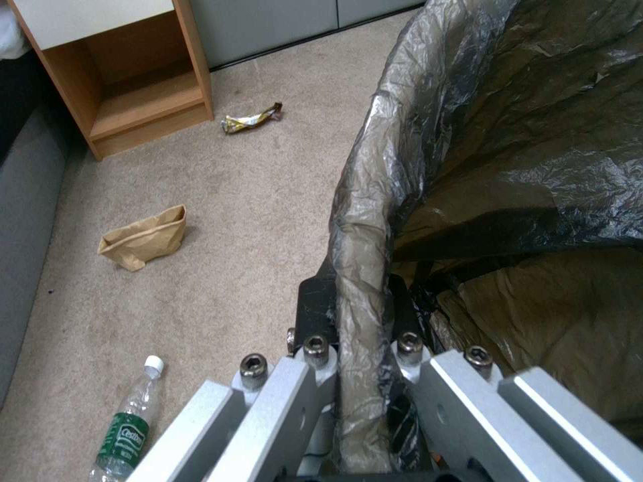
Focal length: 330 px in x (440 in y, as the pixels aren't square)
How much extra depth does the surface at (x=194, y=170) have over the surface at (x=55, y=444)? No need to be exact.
~36 cm
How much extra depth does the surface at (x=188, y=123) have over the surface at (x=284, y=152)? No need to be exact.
~15 cm
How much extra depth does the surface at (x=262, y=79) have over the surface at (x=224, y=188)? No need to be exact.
~28 cm
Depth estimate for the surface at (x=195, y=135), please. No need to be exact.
~104 cm
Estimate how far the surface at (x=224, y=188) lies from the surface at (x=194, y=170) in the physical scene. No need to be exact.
~12 cm
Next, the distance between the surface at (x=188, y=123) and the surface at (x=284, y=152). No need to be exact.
~38 cm
